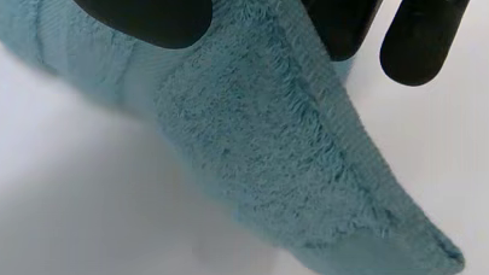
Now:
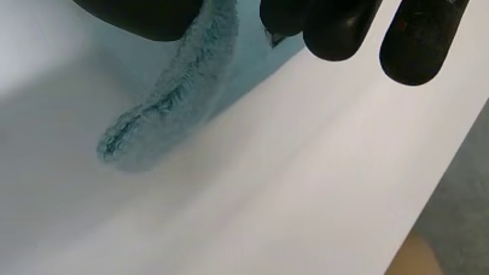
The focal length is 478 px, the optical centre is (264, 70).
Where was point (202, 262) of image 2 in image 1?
out of view
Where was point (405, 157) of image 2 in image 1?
out of view
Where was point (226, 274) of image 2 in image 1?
out of view
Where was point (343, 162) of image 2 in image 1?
out of view
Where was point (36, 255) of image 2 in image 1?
out of view
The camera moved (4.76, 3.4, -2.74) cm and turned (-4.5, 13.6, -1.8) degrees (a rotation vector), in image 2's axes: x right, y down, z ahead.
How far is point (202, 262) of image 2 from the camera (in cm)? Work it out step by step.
In image 1: out of view, so can't triangulate
Depth by eye ≈ 29.3 cm
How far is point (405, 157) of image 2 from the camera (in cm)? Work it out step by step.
In image 1: out of view, so can't triangulate
Depth by eye ≈ 45.4 cm
